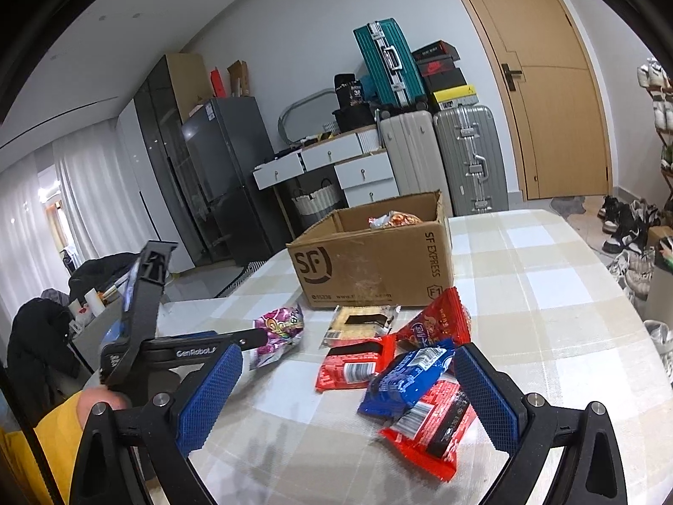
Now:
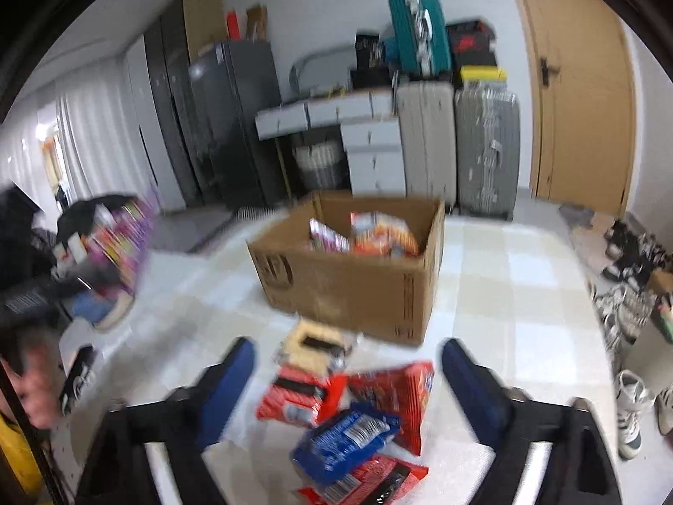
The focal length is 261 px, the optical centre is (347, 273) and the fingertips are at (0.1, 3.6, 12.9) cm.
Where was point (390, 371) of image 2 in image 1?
[433, 302]
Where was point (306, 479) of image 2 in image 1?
[380, 421]
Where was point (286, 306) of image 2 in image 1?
[326, 301]
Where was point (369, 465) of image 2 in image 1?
[437, 389]
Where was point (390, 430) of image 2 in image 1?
[447, 352]
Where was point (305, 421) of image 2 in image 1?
[366, 376]
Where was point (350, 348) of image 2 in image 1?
[391, 317]
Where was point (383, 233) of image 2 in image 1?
[400, 220]
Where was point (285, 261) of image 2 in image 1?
[323, 252]
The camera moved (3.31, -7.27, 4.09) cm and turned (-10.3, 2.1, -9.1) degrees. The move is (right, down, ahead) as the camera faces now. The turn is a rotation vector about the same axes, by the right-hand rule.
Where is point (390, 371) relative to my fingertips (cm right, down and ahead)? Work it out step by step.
Same point in image 1: (433, 302)
Lens distortion: small
Corrected for the turn = (433, 302) rotated by (10.3, -2.1, 9.1) degrees = (420, 267)
Disparity in y = 267 - 371 = -104 px
Pixels from centre = 267 - 273 = -6 px
Depth = (focal length * move down - pixels from centre * move ahead) / disparity = (261 * (-7.27) - (-6) * 4.09) / (-104) = (-1897.47 - (-24.54)) / (-104) = -1872.93 / (-104) = 18.0 cm
Right of the camera ≈ 3.1 cm
Down from the camera ≈ 7.2 cm
From the fingertips = (right, down, depth) - fingertips = (3.1, 7.2, 18.0) - (0.1, 3.6, 12.9) = (3.0, 3.6, 5.1) cm
Would the fingertips close on that exact spot? no
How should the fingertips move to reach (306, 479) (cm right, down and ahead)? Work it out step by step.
Same point in image 1: (380, 421)
Lens distortion: too large to triangulate
Estimated depth ≈ 15.4 cm
Right of the camera ≈ -3.2 cm
Down from the camera ≈ 16.0 cm
From the fingertips = (right, down, depth) - fingertips = (-3.2, 16.0, 15.4) - (0.1, 3.6, 12.9) = (-3.3, 12.4, 2.5) cm
Would the fingertips close on that exact spot? no
